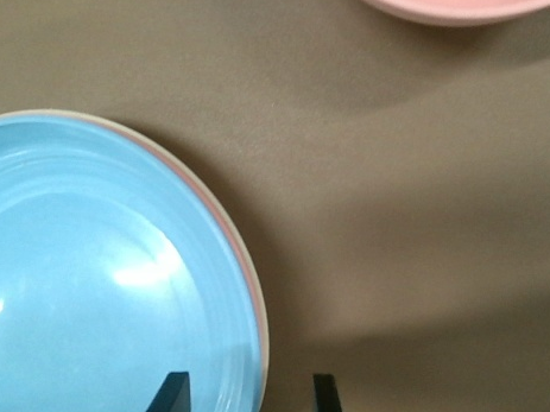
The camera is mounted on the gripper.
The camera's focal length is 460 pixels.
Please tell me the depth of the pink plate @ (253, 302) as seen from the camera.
around 18.2 centimeters
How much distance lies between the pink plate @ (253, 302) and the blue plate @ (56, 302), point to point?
around 10.1 centimeters
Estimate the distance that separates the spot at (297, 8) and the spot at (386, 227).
around 10.1 centimeters
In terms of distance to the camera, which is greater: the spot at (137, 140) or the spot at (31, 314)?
the spot at (31, 314)
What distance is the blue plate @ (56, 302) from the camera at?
around 21.6 centimeters
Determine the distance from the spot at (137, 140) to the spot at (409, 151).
around 11.4 centimeters
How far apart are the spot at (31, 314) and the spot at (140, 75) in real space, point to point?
around 12.5 centimeters
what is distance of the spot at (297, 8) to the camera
around 20.0 centimeters
